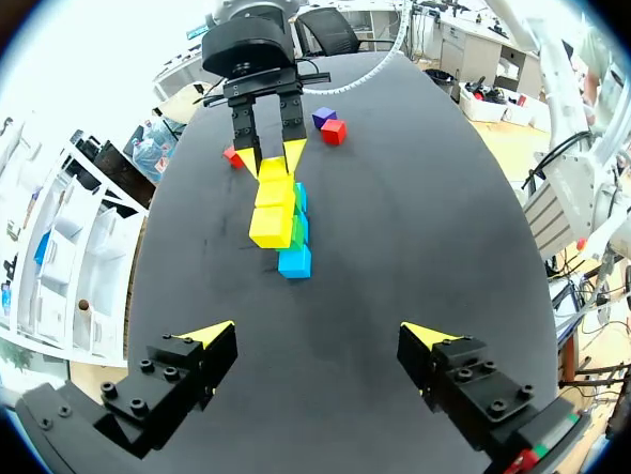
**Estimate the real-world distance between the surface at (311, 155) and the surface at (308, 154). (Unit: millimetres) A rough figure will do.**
7mm

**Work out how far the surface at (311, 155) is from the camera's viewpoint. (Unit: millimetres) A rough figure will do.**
350mm

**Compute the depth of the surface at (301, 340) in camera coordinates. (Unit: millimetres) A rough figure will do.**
231mm

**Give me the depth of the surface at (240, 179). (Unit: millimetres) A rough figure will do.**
361mm

